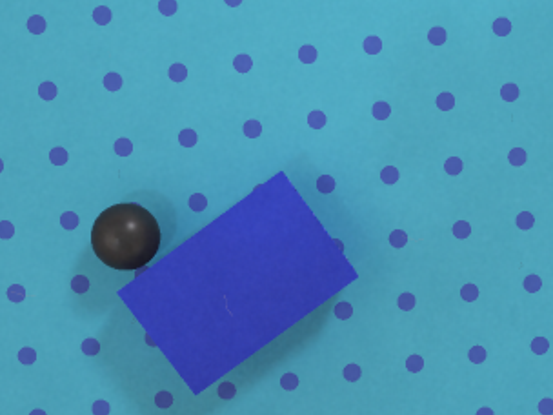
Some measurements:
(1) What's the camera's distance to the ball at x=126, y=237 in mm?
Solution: 270 mm
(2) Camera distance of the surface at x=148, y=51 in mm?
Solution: 293 mm
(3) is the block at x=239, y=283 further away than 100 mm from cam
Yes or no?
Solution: yes
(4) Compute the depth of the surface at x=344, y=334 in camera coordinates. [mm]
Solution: 297 mm
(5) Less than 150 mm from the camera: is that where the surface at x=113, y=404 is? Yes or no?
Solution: no
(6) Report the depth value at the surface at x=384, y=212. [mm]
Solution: 294 mm
